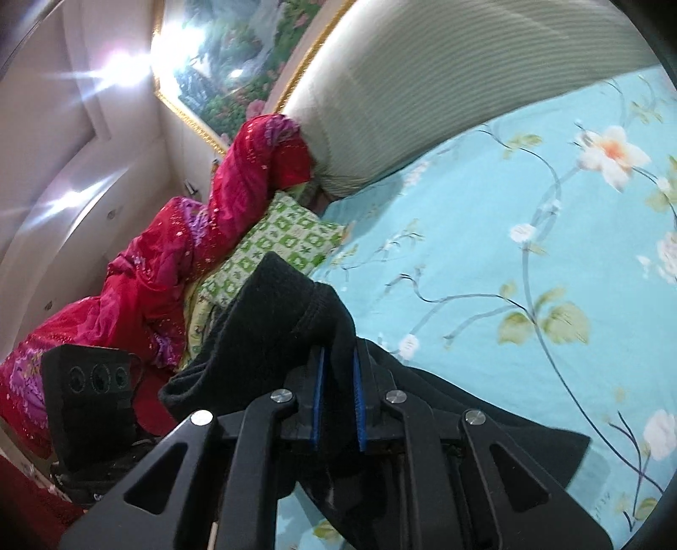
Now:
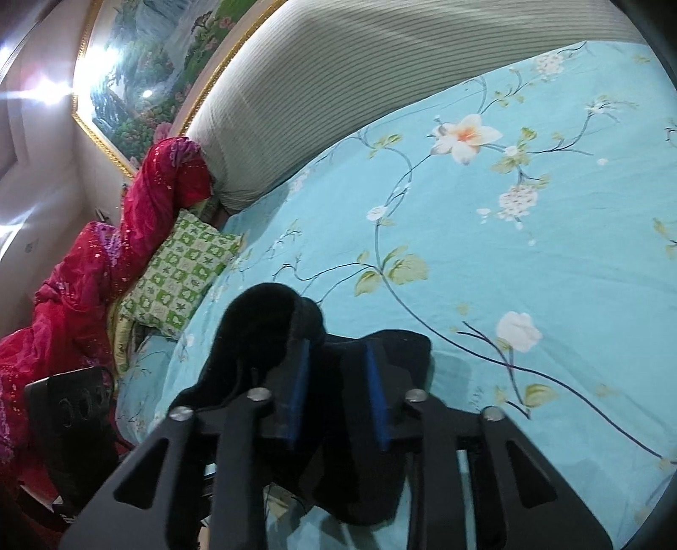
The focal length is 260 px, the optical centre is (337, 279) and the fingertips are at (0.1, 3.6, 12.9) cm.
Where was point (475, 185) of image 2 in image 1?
[632, 220]
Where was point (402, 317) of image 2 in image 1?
[554, 389]
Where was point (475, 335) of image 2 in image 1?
[625, 431]
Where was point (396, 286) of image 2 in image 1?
[551, 344]
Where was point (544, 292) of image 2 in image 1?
out of view
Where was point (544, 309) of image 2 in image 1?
out of view
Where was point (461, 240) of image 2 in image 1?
[625, 296]
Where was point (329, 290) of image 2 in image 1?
[463, 326]
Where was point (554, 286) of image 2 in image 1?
out of view
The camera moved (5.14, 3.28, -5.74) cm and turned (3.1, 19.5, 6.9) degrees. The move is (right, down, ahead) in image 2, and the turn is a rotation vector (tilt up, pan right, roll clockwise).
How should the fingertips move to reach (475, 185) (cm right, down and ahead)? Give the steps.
In image 1: (632, 220)
Lens distortion: too large to triangulate
Estimated depth ≈ 24.7 cm
Right of the camera ≈ 15.4 cm
Down from the camera ≈ -10.5 cm
Offset = (right, down, depth) − fingertips = (15.4, -10.5, 24.7) − (0.1, 3.6, 12.9) = (15.3, -14.1, 11.8) cm
Between the fingers? no
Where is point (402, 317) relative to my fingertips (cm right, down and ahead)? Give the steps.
In image 1: (554, 389)
Lens distortion: too large to triangulate
Estimated depth ≈ 21.1 cm
Right of the camera ≈ 5.4 cm
Down from the camera ≈ 3.2 cm
Offset = (right, down, depth) − fingertips = (5.4, 3.2, 21.1) − (0.1, 3.6, 12.9) = (5.3, -0.4, 8.2) cm
Between the fingers? no
